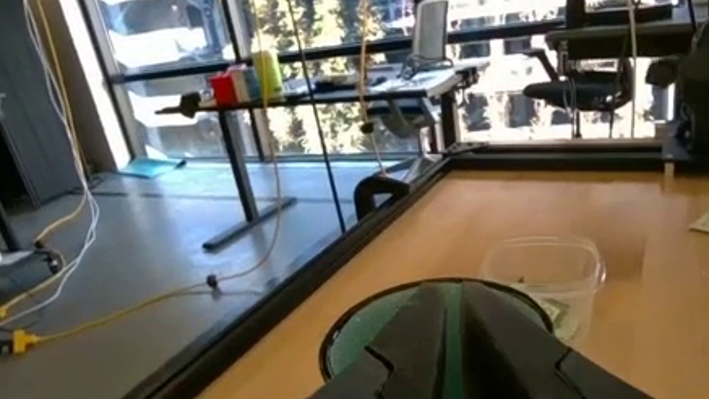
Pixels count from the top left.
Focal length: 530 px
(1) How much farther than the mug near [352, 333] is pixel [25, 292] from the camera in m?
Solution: 2.23 m.
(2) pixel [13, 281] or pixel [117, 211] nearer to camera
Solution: Pixel [13, 281].
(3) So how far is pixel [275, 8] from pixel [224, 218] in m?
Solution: 1.35 m.
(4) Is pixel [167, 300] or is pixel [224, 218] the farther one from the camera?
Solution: Pixel [224, 218].
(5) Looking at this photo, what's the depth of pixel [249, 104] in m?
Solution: 2.12 m.
